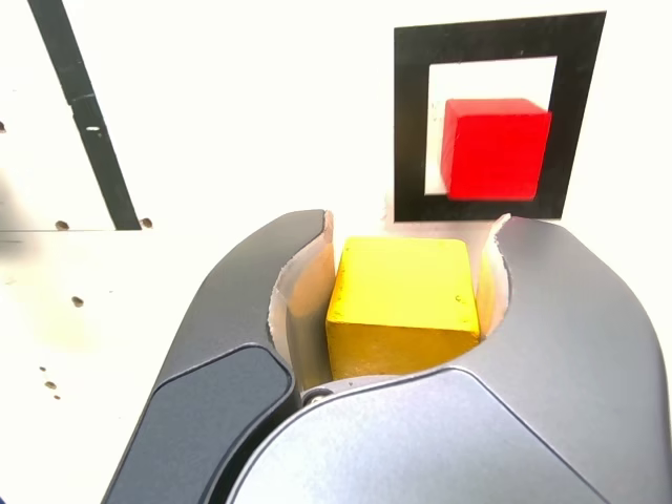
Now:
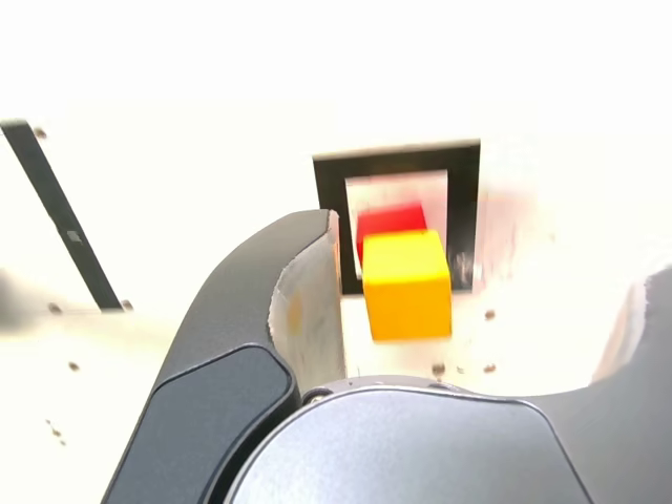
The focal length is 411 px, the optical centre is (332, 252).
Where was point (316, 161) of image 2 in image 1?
[399, 34]
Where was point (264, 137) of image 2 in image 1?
out of view
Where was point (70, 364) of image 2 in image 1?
[75, 299]
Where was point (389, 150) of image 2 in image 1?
[489, 23]
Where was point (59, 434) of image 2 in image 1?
[54, 386]
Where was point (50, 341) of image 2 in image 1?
[54, 268]
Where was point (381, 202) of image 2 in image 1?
[470, 94]
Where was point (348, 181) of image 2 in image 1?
[433, 67]
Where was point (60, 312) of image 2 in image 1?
[68, 230]
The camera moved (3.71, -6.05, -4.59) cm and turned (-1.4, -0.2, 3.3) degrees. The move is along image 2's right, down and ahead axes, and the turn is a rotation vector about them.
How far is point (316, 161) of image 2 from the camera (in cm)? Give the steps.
Match in image 1: (399, 34)
Lens distortion: small
With the camera's turn undone = (399, 34) rotated by (1.4, 0.2, -3.3) degrees = (388, 17)
Shift in y = 17 - 161 = -144 px
Pixels from centre = 17 - 252 = -235 px
Depth = (focal length * move down - pixels from centre * move ahead) / shift = (411 * (-6.05) - (-235) * (-4.59)) / (-144) = (-2486.55 - 1078.65) / (-144) = -3565.2 / (-144) = 24.8 cm
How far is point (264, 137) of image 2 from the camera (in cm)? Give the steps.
Match in image 1: out of view, so can't triangulate
Estimated depth ≈ 24.2 cm
